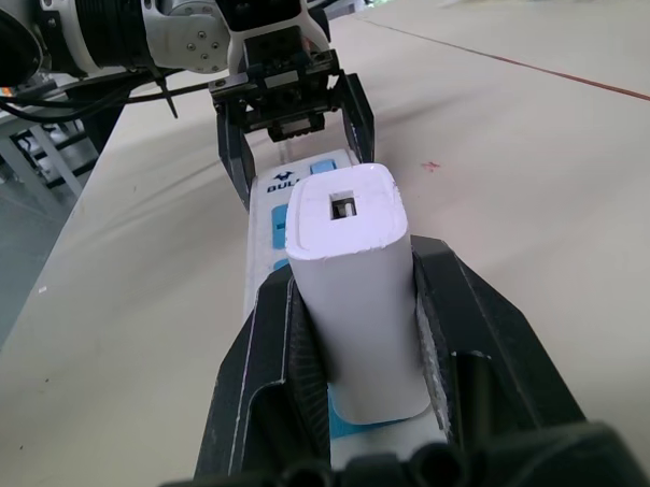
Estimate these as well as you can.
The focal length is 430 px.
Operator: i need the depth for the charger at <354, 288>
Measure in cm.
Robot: It's roughly 7.3 centimeters from the lens.
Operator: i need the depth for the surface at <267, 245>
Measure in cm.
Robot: It's roughly 15.5 centimeters from the lens.
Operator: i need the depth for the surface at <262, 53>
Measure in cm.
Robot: It's roughly 22.3 centimeters from the lens.
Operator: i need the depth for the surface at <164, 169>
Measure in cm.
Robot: It's roughly 35.0 centimeters from the lens.
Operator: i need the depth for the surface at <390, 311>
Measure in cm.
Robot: It's roughly 7.6 centimeters from the lens.
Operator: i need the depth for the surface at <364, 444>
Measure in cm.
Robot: It's roughly 9.5 centimeters from the lens.
